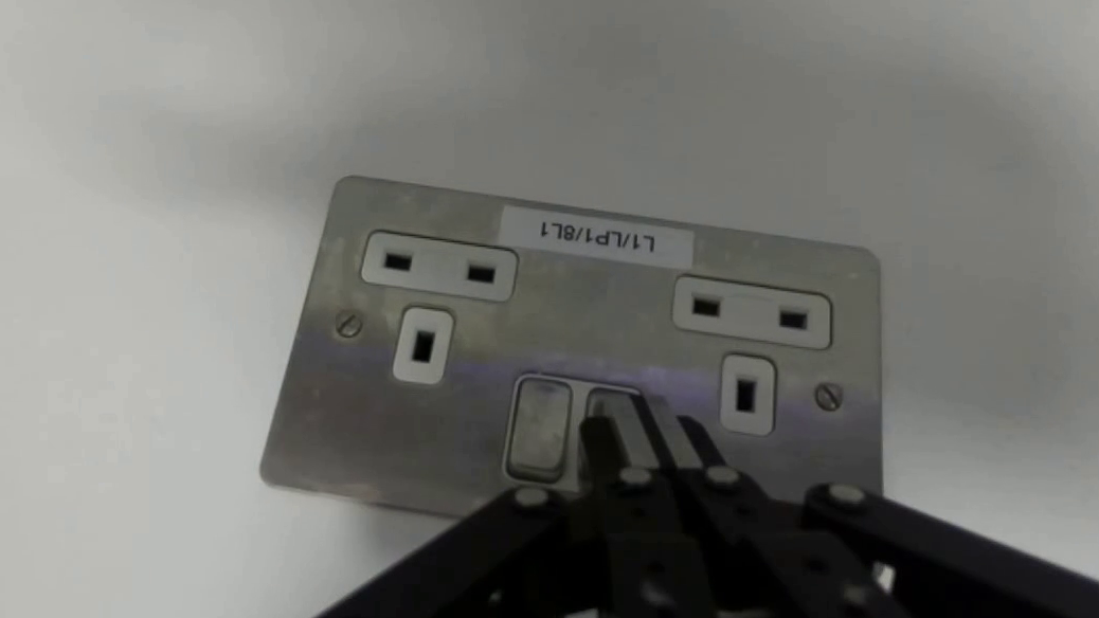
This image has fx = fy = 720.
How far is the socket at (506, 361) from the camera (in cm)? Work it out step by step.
Real size ~ 14.6 cm
Edges: (297, 331), (881, 415)
Size in pixels = sqrt((881 - 297)**2 + (415 - 331)**2) = 590 px
Depth = focal length * real size / size in pixels = 720 * 14.6 / 590 = 17.8 cm
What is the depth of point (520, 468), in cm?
17.2
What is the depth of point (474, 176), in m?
0.200
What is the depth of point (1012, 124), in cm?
20.6
